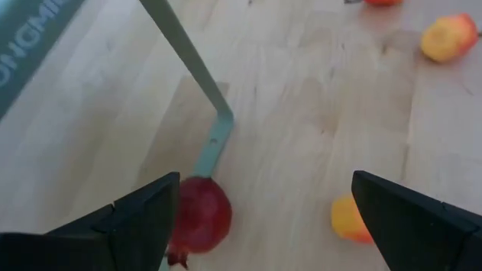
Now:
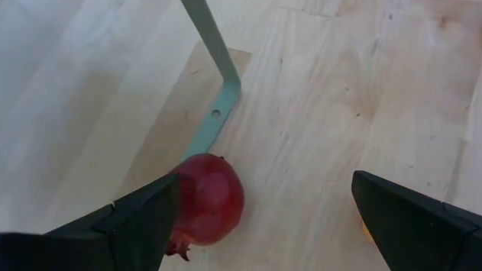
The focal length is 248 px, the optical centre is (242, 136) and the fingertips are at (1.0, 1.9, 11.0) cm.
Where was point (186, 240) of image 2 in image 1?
[185, 251]
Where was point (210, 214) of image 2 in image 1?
[203, 228]
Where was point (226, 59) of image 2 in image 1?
[216, 92]
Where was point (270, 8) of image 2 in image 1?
[242, 43]
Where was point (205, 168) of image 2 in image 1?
[198, 189]
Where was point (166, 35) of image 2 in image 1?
[154, 72]
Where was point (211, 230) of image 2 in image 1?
[205, 241]
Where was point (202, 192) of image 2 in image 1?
[196, 209]
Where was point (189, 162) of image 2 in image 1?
[186, 184]
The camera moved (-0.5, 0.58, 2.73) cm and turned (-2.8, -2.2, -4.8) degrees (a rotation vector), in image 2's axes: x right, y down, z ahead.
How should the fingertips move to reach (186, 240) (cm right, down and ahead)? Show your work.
In image 1: (185, 251)
Lens distortion: small
Corrected for the turn = (185, 251) rotated by (2.8, 2.2, 4.8) degrees = (187, 231)
Parallax in y = 231 − 240 = -9 px, too small to triangulate
Depth by eye ≈ 12.1 cm
Right of the camera = (x − centre x) × depth ÷ focal length = (186 − 242) × 12.1 ÷ 248 = -2.7 cm
Down from the camera = (y − centre y) × depth ÷ focal length = (240 − 136) × 12.1 ÷ 248 = 5.1 cm
Offset = (right, down, depth) − fingertips = (-2.7, 5.1, 12.1) − (1.0, 1.9, 11.0) = (-3.7, 3.2, 1.1) cm
Would the fingertips close on that exact spot? no
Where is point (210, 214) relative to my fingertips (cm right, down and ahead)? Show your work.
In image 1: (203, 228)
Lens distortion: small
Corrected for the turn = (203, 228) rotated by (2.8, 2.2, 4.8) degrees = (206, 211)
Parallax in x = 206 − 210 = -4 px, too small to triangulate
Depth by eye ≈ 11.9 cm
Right of the camera = (x − centre x) × depth ÷ focal length = (210 − 242) × 11.9 ÷ 248 = -1.5 cm
Down from the camera = (y − centre y) × depth ÷ focal length = (214 − 136) × 11.9 ÷ 248 = 3.7 cm
Offset = (right, down, depth) − fingertips = (-1.5, 3.7, 11.9) − (1.0, 1.9, 11.0) = (-2.5, 1.8, 0.9) cm
Would the fingertips close on that exact spot? no
